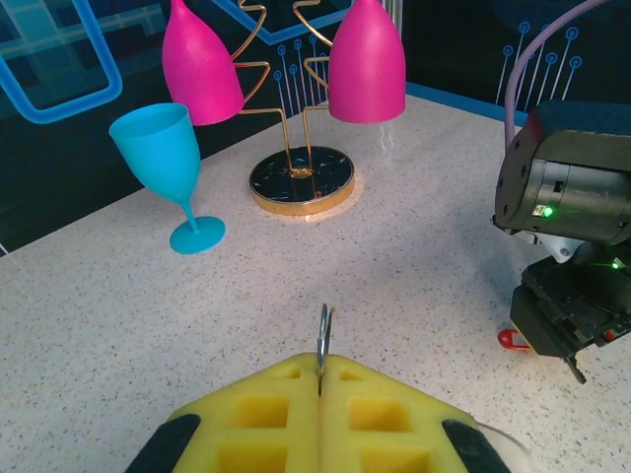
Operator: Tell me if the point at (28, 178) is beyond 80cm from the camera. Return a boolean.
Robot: False
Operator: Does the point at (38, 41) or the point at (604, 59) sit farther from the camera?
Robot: The point at (604, 59)
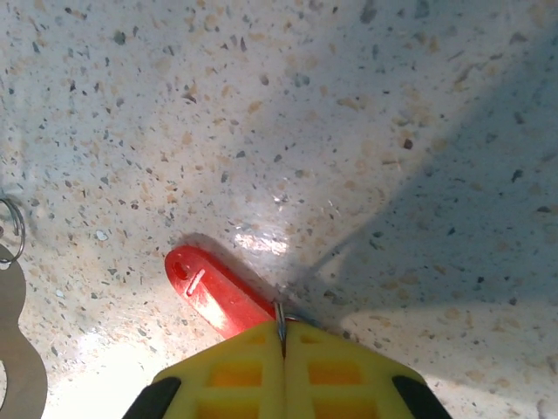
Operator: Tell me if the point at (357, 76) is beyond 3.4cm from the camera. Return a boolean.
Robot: True
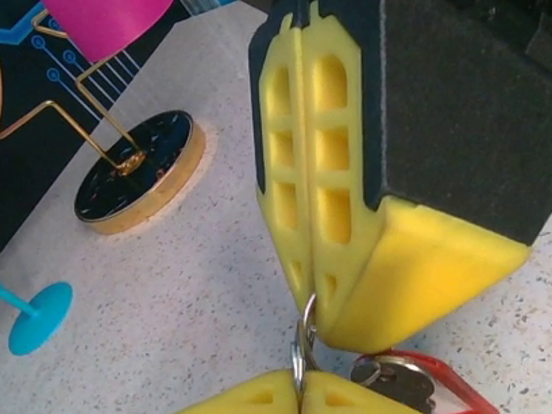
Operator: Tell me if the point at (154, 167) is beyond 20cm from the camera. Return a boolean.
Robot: True
